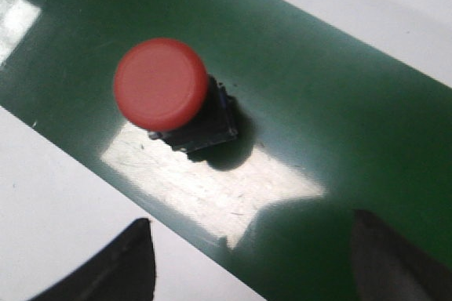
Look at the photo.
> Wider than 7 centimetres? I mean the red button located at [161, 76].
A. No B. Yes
A. No
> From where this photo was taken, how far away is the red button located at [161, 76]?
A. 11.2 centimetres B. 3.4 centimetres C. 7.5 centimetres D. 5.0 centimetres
A. 11.2 centimetres
